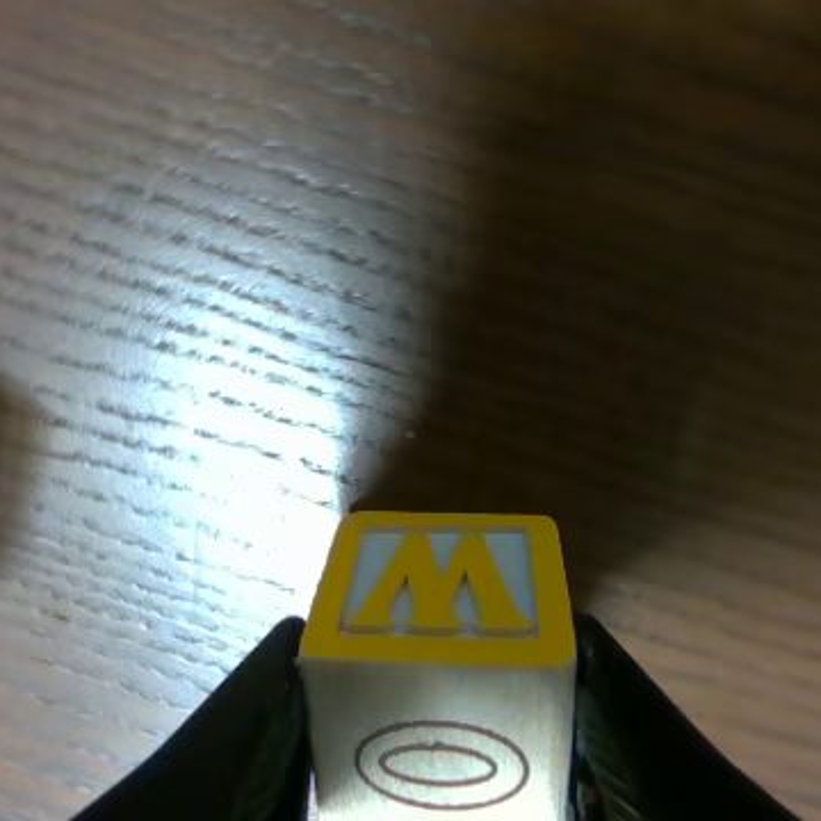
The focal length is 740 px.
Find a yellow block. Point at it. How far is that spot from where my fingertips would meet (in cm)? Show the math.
Where the fingertips would meet: pixel (422, 679), depth ≈ 9.5 cm
Yellow block: pixel (443, 584), depth ≈ 8.5 cm
Forward = object depth − fingertip depth = 8.5 − 9.5 = -1.0 cm
Right of the fingertips ≈ 0.2 cm
Down from the fingertips ≈ -1.4 cm
Total distance = √(forward² + right² + down²) = √((-1.0)² + 0.2² + (-1.4)²) = 1.7 cm
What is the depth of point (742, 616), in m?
0.106
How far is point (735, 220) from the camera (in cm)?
8.5
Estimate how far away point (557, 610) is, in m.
0.082
